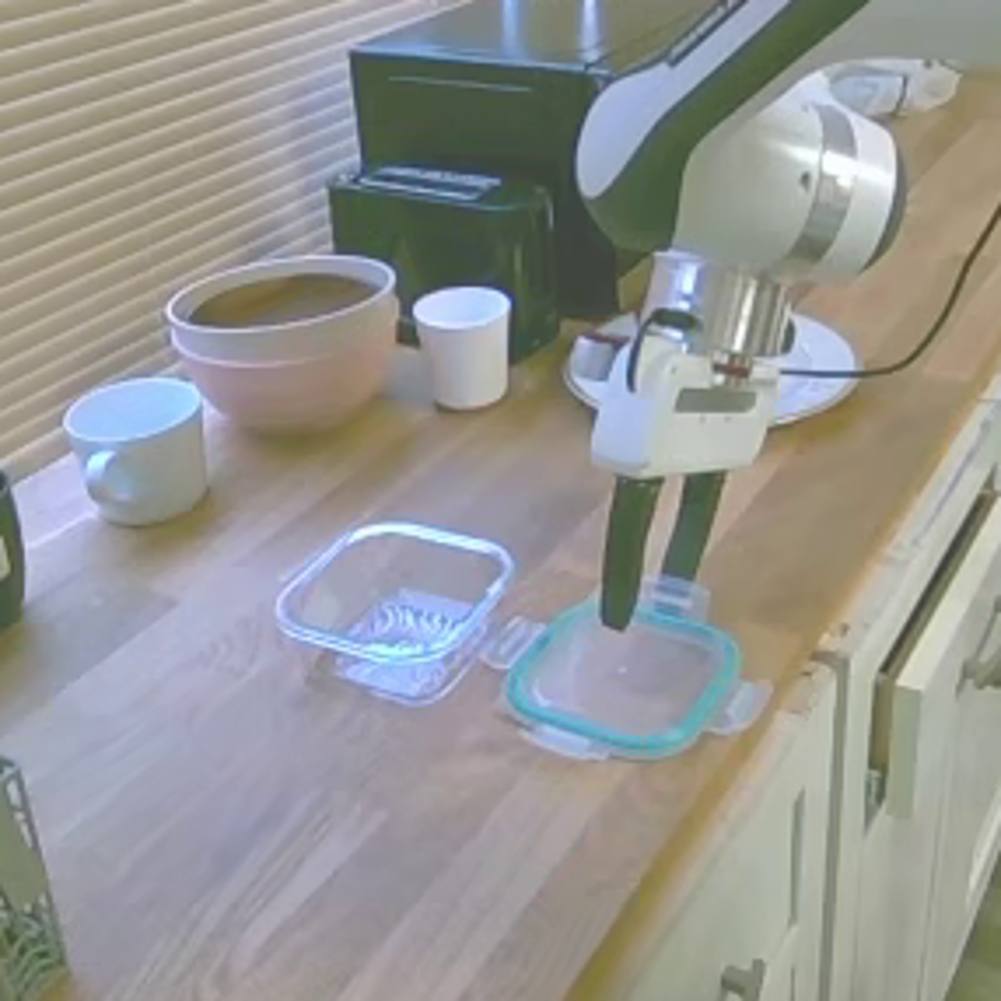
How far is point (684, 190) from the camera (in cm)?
69.9
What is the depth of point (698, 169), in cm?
69.0
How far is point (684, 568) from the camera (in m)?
0.910
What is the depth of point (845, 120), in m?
0.736
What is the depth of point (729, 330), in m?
0.817
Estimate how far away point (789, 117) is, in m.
0.722
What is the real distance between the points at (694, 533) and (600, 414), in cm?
16.0
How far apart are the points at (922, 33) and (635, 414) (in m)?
0.278
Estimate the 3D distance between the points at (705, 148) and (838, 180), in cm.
8.7
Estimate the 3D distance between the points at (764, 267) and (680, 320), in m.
0.074
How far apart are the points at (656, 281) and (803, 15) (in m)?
0.268
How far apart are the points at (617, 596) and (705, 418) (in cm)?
12.1
